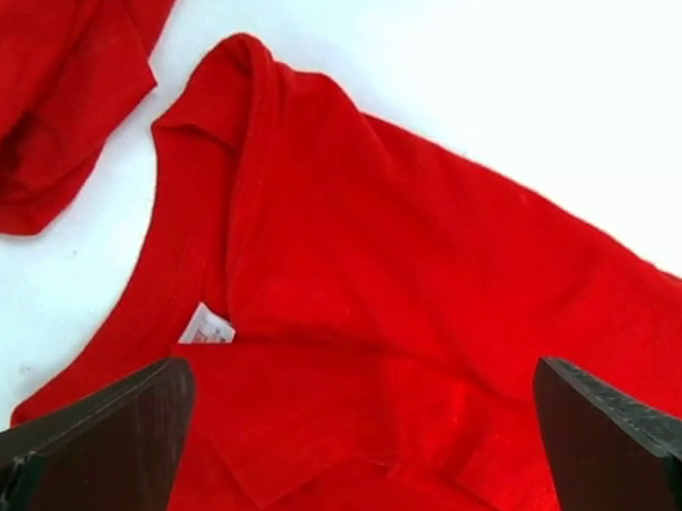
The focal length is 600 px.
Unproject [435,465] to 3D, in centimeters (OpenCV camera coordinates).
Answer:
(3.8, 8.5, 23.5)

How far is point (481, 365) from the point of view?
0.781 ft

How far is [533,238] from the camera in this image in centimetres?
24.2

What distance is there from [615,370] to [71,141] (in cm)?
23.6

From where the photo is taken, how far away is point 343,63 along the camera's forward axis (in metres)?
0.256

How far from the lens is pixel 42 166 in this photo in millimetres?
246

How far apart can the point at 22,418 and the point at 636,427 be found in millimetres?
238

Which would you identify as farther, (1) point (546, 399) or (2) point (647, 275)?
(2) point (647, 275)

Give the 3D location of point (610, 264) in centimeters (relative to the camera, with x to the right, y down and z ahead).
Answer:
(11.1, 0.4, 23.9)

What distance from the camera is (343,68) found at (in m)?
0.256

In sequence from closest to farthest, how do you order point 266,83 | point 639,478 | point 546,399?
1. point 639,478
2. point 546,399
3. point 266,83

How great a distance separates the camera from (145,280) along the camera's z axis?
251 mm

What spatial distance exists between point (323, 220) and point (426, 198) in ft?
0.138

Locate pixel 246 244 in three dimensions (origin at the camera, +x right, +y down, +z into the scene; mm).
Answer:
(-37, -4, 241)

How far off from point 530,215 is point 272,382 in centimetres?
12.5

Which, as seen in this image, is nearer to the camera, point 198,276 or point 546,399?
point 546,399

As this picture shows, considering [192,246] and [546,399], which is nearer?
[546,399]

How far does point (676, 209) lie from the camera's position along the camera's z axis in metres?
0.245

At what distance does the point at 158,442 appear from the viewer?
0.419 feet

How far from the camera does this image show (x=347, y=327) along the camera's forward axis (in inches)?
9.52

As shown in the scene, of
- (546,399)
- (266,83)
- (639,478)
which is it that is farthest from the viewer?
(266,83)

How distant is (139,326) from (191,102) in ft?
0.304

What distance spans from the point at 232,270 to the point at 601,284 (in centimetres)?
14.9
